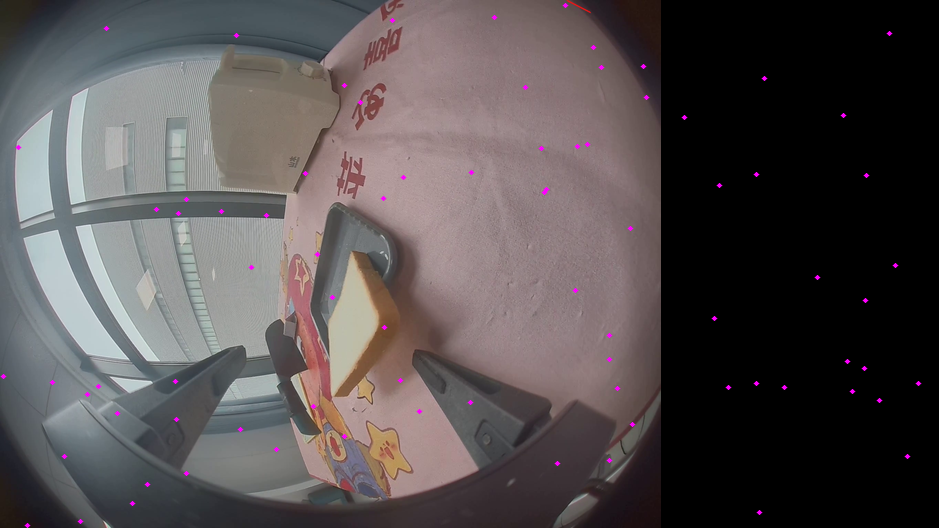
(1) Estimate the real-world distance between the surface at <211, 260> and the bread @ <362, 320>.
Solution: My estimate is 0.996 m.
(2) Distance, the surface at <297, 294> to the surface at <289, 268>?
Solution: About 0.088 m.
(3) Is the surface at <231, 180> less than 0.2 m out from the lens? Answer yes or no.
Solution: no
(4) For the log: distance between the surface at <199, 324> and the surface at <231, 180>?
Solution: roughly 1.200 m
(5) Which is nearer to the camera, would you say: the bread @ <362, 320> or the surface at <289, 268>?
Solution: The nearer one is the bread @ <362, 320>.
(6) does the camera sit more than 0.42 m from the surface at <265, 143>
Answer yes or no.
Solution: no
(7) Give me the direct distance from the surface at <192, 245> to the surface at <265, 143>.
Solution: Roughly 0.817 m.
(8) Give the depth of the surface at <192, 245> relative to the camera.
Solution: Close to 0.769 m.
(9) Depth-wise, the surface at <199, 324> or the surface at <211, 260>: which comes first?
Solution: The surface at <211, 260> sits closer.
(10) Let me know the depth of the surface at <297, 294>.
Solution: It's roughly 0.370 m from the lens.
